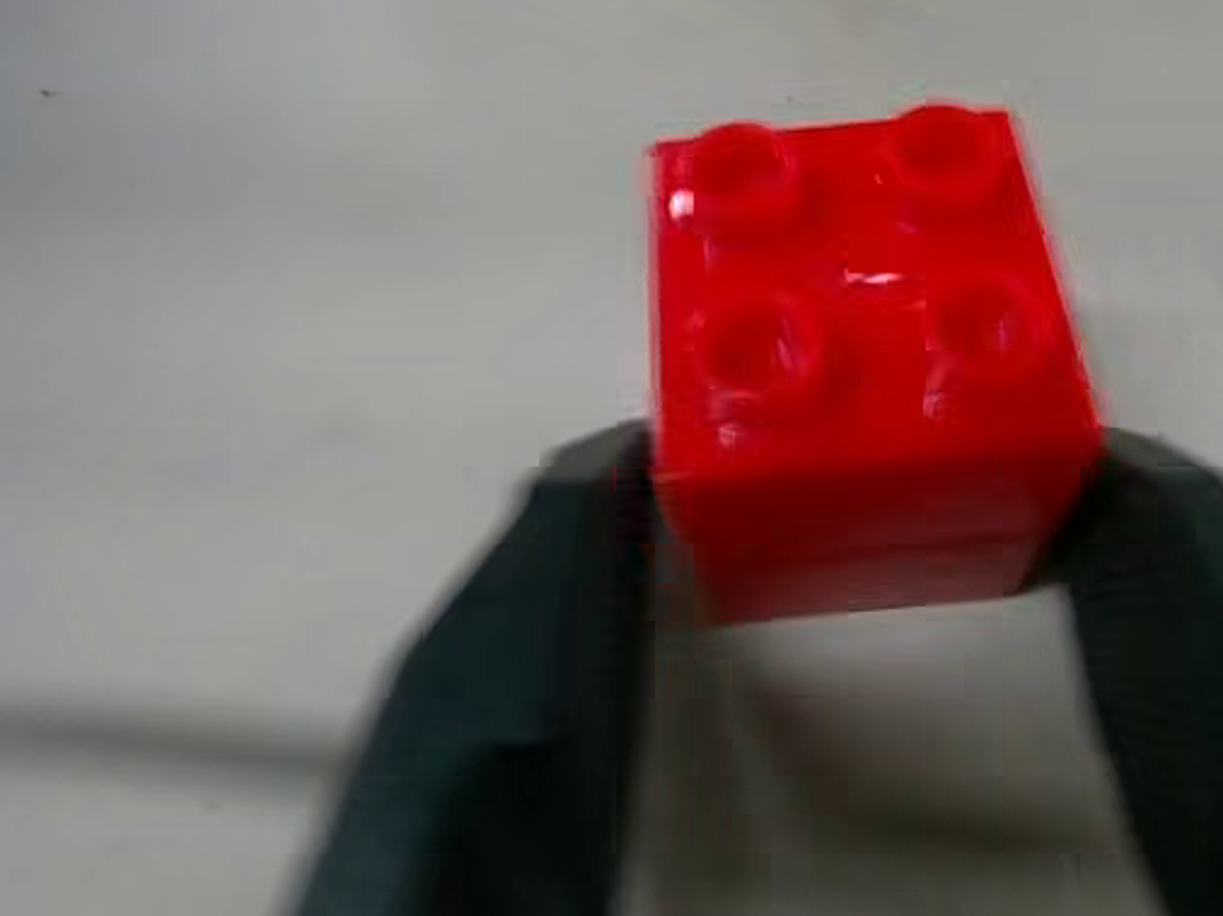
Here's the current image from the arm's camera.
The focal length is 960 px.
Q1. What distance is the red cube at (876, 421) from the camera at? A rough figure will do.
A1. From the look of it, the red cube at (876, 421) is 7 centimeters from the camera.

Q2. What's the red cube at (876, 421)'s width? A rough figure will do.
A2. The width across the red cube at (876, 421) works out to 3 centimeters.

